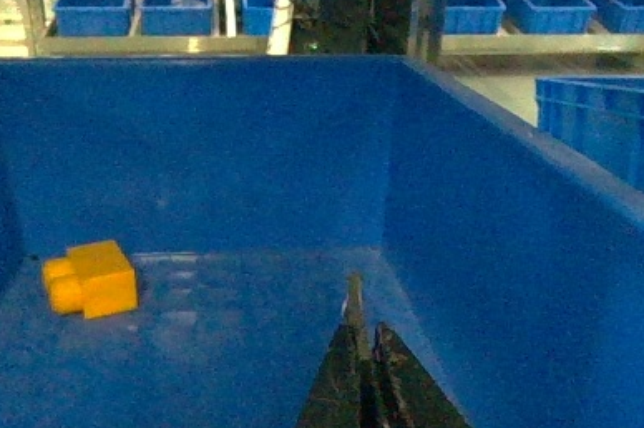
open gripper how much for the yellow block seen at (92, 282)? 6.3 centimetres
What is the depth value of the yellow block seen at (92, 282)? 48.0 centimetres
